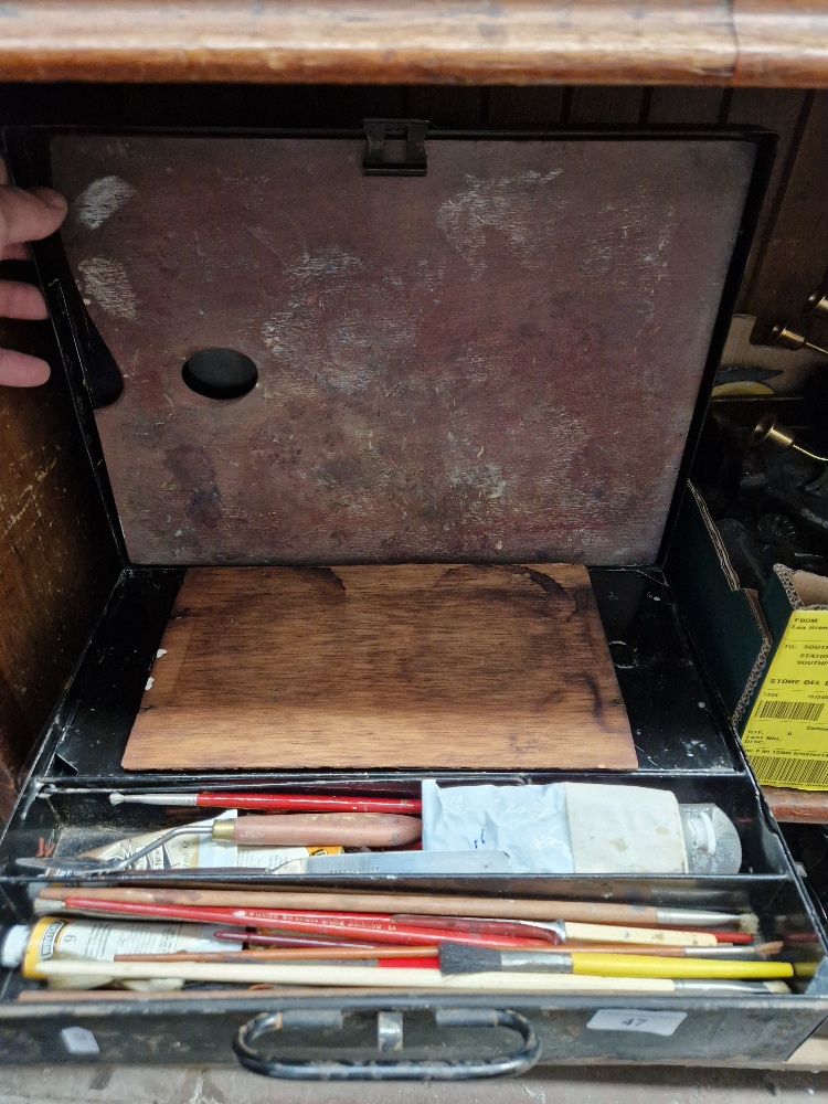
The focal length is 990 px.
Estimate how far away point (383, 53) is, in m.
0.322
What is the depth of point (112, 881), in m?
0.439
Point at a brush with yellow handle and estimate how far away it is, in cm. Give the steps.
Position in the image: (602, 966)
Endpoints: (439, 959), (791, 973)
Apparent size = sqrt((791 - 439)**2 + (973 - 959)**2) = 352 px
Physical size ~ 14.9 cm
Distance from the camera = focal length * physical size / apparent size = 990 * 14.9 / 352 = 41.9 cm
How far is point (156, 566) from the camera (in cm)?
60.2
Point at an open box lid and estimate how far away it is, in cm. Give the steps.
Position in the image: (405, 337)
Endpoints: (107, 342), (714, 326)
Apparent size = sqrt((714 - 107)**2 + (342 - 326)**2) = 607 px
Physical size ~ 31.5 cm
Distance from the camera = focal length * physical size / apparent size = 990 * 31.5 / 607 = 51.4 cm
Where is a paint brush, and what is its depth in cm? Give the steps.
Position in the image: (396, 980)
Endpoints: (38, 969), (783, 991)
Apparent size = sqrt((783 - 38)**2 + (991 - 969)**2) = 745 px
Physical size ~ 31.3 cm
Distance from the camera = focal length * physical size / apparent size = 990 * 31.3 / 745 = 41.6 cm
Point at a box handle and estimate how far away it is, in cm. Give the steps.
Position in the image: (388, 1046)
Endpoints: (233, 1048), (540, 1046)
Apparent size = sqrt((540 - 233)**2 + (1048 - 1046)**2) = 307 px
Physical size ~ 12.4 cm
Distance from the camera = focal length * physical size / apparent size = 990 * 12.4 / 307 = 40.0 cm
